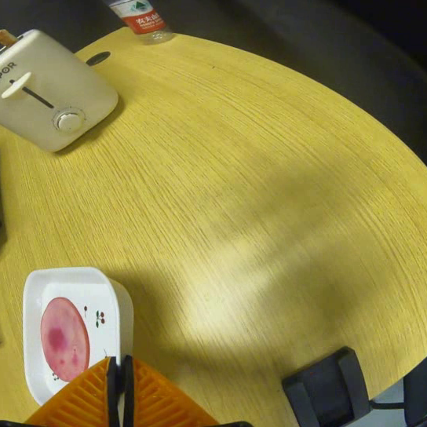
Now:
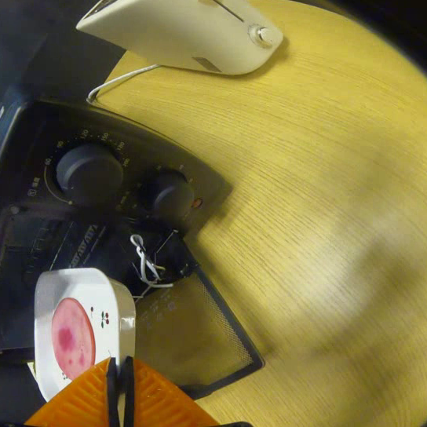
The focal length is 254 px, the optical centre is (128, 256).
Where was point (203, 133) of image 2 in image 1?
out of view
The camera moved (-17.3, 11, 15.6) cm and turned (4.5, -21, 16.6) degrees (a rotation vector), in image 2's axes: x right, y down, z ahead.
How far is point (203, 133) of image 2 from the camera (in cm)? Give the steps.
In image 1: out of view, so can't triangulate
Estimated depth ≈ 24.1 cm
